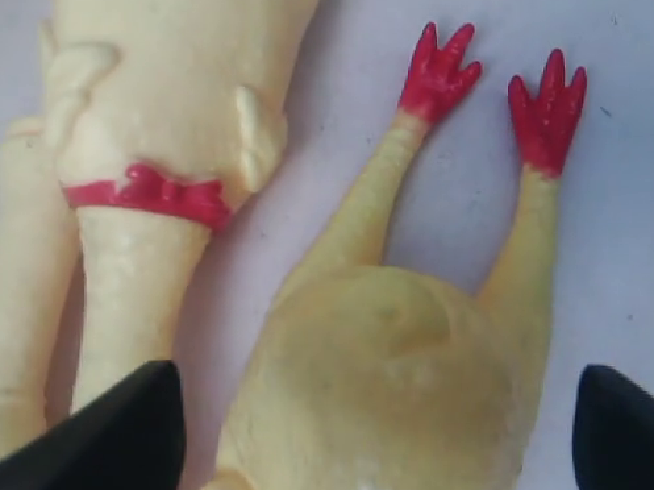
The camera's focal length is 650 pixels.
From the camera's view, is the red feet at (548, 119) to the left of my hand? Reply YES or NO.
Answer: NO
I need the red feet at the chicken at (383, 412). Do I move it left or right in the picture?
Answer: left
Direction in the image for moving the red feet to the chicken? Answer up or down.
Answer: down
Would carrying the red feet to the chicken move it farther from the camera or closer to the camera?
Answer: closer
